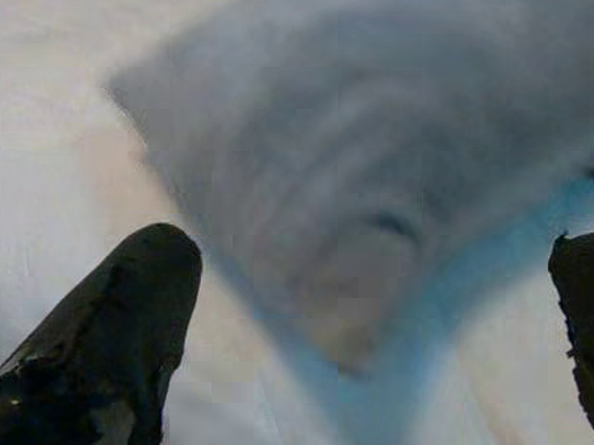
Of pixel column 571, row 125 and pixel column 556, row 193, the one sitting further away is pixel column 556, row 193.
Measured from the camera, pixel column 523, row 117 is 218 millimetres away.
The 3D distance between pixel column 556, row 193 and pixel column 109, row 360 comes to 318 millimetres.
